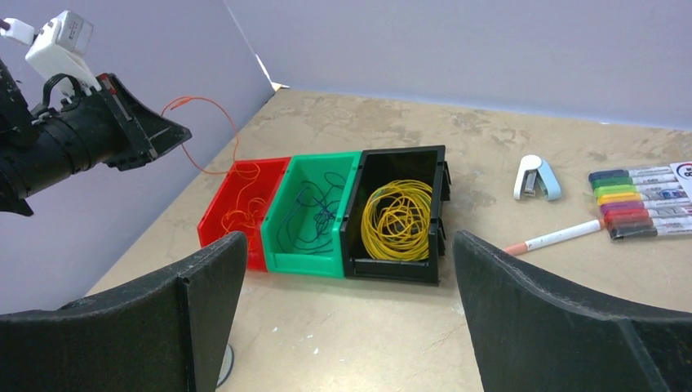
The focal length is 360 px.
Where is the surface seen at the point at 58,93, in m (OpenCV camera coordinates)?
(-0.294, -0.108, 0.349)

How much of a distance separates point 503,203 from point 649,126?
0.23 metres

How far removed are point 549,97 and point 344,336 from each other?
464 mm

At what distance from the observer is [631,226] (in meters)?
0.40

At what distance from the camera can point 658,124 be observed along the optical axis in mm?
482

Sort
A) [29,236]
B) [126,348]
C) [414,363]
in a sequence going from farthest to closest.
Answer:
[29,236]
[414,363]
[126,348]

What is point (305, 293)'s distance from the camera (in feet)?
1.64

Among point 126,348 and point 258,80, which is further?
point 258,80

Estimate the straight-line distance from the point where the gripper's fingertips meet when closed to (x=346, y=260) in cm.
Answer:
30.8

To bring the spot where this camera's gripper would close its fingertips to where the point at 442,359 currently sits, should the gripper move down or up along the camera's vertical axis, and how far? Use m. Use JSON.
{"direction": "down", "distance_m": 0.159}

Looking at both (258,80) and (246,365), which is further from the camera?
(258,80)

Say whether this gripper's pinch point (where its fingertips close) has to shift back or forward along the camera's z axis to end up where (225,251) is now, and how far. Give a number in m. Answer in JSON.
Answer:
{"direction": "back", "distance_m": 0.025}

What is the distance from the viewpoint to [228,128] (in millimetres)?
864

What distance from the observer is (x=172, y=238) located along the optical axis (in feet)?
2.21

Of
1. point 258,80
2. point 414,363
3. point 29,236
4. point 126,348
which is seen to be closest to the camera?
point 126,348

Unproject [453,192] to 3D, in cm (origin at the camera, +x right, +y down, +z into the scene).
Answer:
(14.8, -1.4, 52.3)

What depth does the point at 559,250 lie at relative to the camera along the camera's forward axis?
419 mm

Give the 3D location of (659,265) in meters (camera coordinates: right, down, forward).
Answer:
(0.328, 0.067, 0.374)

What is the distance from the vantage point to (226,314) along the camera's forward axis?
12.5cm

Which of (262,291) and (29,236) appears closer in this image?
(262,291)

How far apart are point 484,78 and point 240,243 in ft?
1.82

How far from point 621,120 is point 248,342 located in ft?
2.01

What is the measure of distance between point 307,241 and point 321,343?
0.16 meters

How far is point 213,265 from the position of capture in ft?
0.37

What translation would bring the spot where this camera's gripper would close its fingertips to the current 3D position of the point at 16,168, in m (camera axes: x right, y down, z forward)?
(-0.286, -0.044, 0.151)

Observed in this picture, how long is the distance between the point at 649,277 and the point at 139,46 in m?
0.87

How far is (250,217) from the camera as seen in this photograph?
2.029 feet
